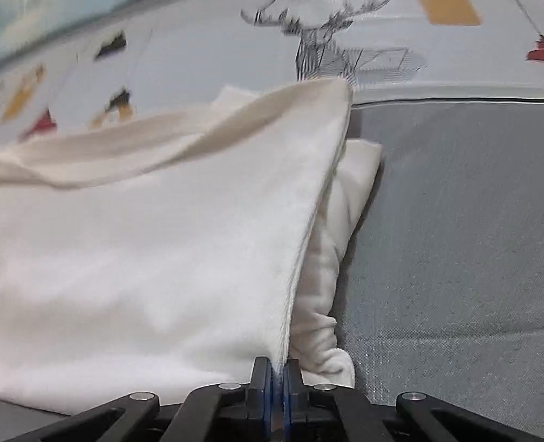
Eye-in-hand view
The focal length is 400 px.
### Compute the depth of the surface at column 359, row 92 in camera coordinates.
About 34.6 cm.

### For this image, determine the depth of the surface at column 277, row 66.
About 39.3 cm.

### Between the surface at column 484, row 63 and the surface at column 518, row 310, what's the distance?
About 24.8 cm.

